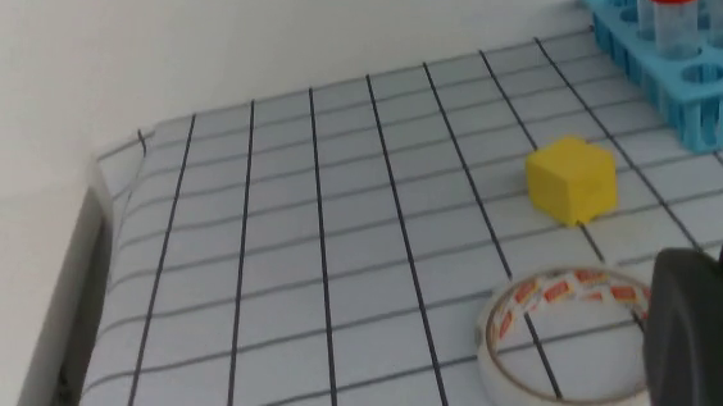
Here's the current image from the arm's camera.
[request] Which side should I shove the tape roll from, left or right, so it slides out of the frame across the more distant side edge?
[reply] right
[request] Which side, right or left, should the arm veer to avoid clipping the tape roll?
[reply] left
[request] If the gripper is at the image centre, which way, left or right, must it move in the image to reach the yellow cube near [571, 174]?
[reply] right
[request] After a pan to centre the yellow cube near [571, 174] that goes twice as far as needed, on which side of centre does the yellow cube near [571, 174] end up, left or right?
[reply] left
